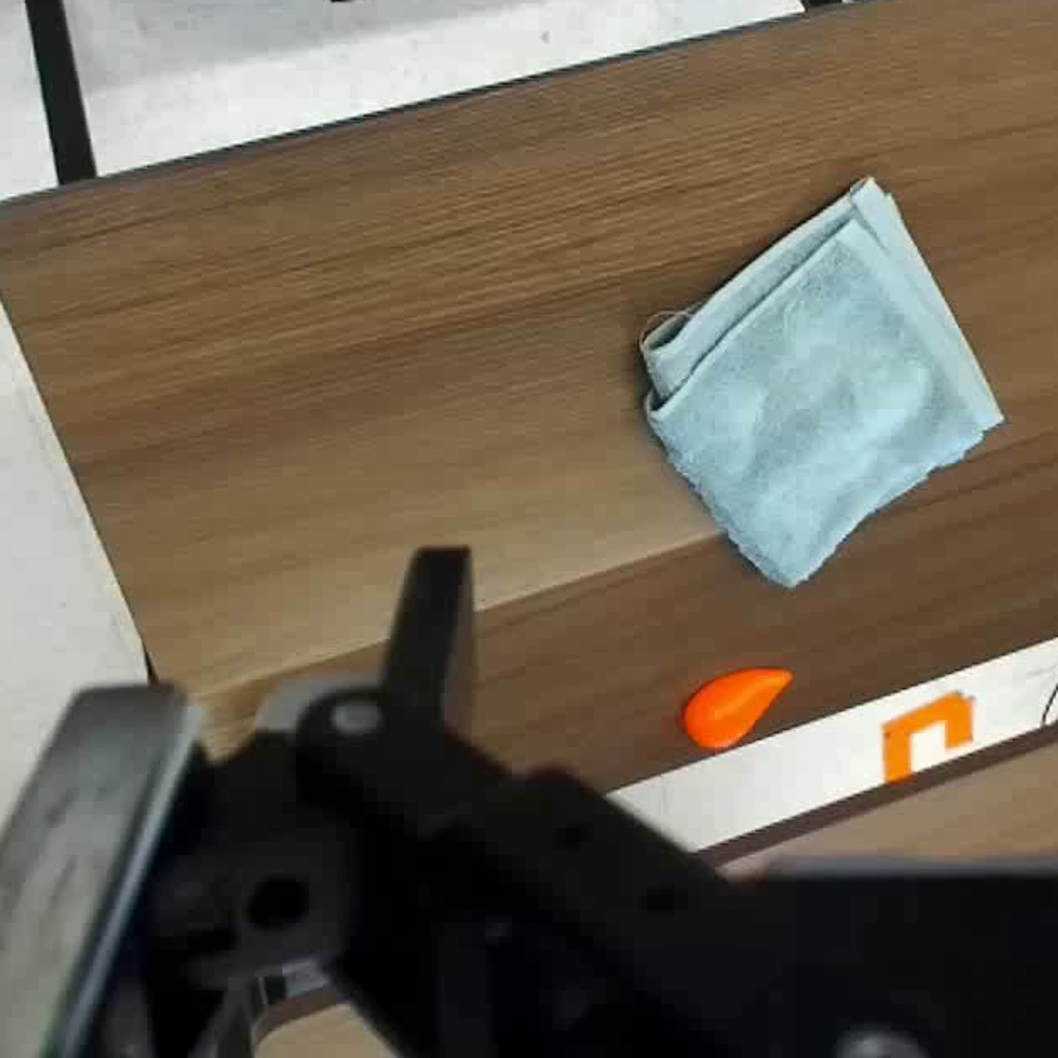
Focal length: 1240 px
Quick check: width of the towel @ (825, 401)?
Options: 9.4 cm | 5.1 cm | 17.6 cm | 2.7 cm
17.6 cm
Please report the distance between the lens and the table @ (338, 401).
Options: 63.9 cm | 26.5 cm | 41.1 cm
63.9 cm
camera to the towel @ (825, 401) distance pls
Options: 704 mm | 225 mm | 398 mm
704 mm
